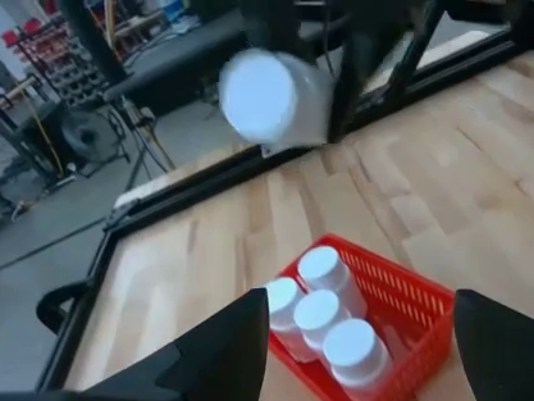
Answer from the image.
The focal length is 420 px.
Input: If the image were cropped to keep only x >= width / 2, would the part of the basket seen at (x=416, y=308) be cut out?
Output: no
Input: Measuring sideways from the basket seen at (x=416, y=308), which edge of the frame, right or left, could a ruler reach in the shortest distance?
Output: right
